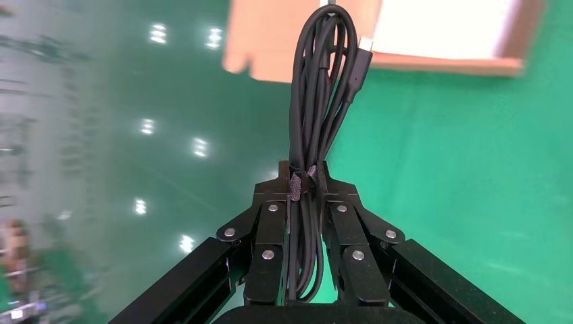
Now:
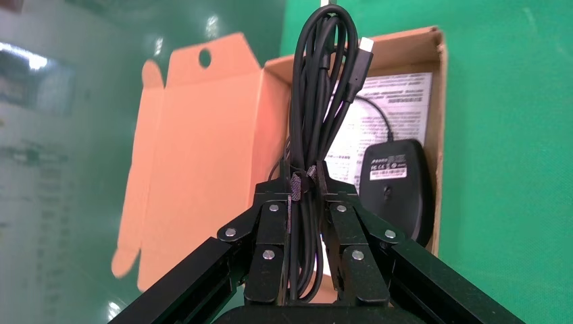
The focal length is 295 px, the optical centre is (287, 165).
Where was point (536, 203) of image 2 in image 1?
out of view
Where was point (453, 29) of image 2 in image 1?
out of view
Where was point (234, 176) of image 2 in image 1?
out of view
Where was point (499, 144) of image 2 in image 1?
out of view
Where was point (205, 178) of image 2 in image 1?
out of view
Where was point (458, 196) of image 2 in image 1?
out of view
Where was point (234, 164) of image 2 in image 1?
out of view
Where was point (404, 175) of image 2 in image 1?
out of view
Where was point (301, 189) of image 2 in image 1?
moved
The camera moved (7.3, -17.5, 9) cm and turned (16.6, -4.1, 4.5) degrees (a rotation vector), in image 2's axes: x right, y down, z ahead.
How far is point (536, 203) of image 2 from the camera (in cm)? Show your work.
In image 1: out of view, so can't triangulate
Depth ≈ 21.9 cm
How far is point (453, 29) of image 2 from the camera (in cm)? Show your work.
In image 1: out of view, so can't triangulate
Depth ≈ 26.3 cm
